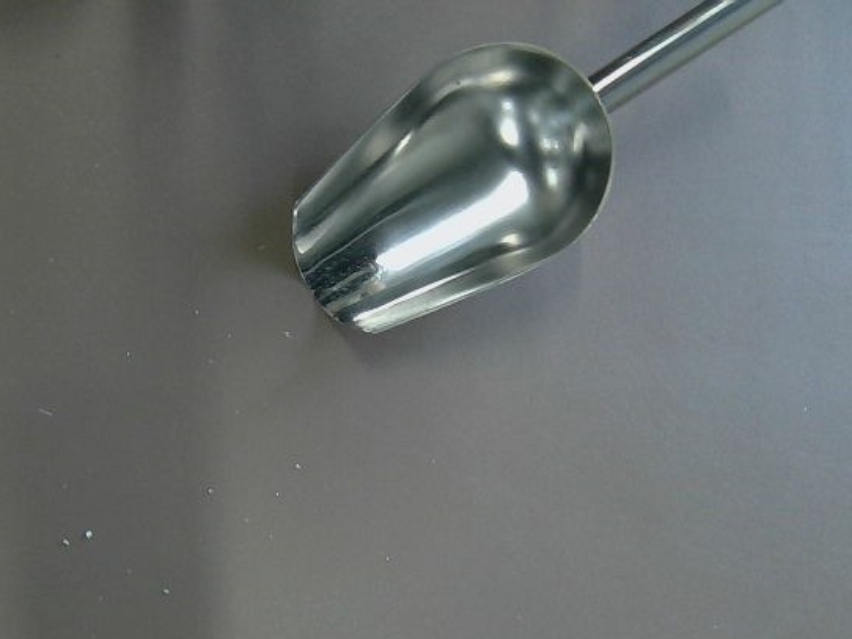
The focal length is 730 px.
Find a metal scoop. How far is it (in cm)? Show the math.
Location: (458, 183)
Opposite edges: (464, 53), (598, 210)
Size in the image = sqrt((598 - 464)**2 + (210 - 53)**2) = 206 px
Physical size ~ 9.0 cm
Distance from the camera = focal length * physical size / size in the image = 730 * 9.0 / 206 = 31.9 cm
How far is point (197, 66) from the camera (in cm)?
34.8
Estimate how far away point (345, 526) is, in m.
0.347
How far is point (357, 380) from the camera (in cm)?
34.9
